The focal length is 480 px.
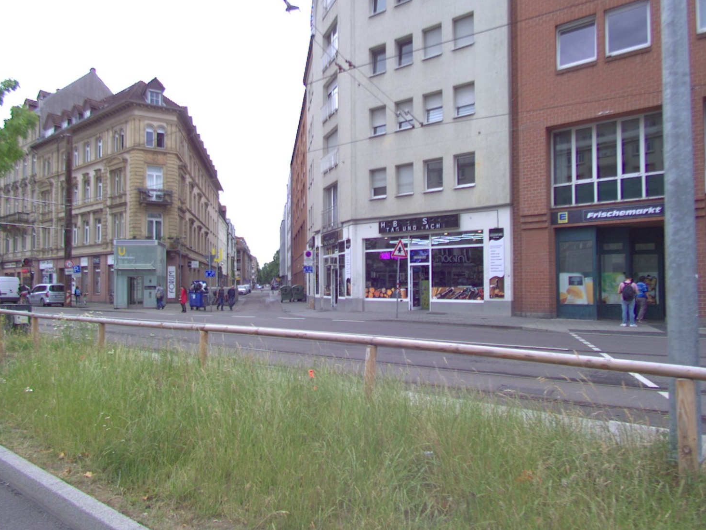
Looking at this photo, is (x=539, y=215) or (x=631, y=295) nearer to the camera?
(x=631, y=295)

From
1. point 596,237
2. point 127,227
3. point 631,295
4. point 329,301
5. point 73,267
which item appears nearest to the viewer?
point 631,295

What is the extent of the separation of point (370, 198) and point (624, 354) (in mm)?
14737

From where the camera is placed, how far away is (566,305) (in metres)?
19.4

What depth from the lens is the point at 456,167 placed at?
2158 cm

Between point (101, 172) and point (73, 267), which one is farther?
point (101, 172)

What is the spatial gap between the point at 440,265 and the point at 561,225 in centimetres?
968

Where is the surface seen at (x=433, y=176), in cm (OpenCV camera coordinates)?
(381, -411, 2352)

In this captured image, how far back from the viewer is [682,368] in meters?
8.78

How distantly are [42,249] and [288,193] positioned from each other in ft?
112

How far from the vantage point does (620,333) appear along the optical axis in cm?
1544

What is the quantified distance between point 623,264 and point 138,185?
3281 cm

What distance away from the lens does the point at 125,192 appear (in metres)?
37.1

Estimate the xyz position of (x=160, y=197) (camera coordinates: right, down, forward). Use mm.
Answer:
(-15214, -5179, 36896)

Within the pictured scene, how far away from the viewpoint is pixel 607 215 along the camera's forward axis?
18.4 metres

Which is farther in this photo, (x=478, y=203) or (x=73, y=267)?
(x=73, y=267)

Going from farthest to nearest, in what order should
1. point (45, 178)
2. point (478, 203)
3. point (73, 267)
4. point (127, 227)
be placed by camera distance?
point (45, 178), point (127, 227), point (73, 267), point (478, 203)

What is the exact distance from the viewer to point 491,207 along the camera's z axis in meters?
20.2

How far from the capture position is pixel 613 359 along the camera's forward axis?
987cm

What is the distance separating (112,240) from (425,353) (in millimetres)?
35289

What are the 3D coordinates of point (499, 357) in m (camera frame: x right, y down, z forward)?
(2.96, 1.83, 10.08)

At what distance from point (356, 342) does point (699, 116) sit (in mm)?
10134

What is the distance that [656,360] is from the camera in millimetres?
9958
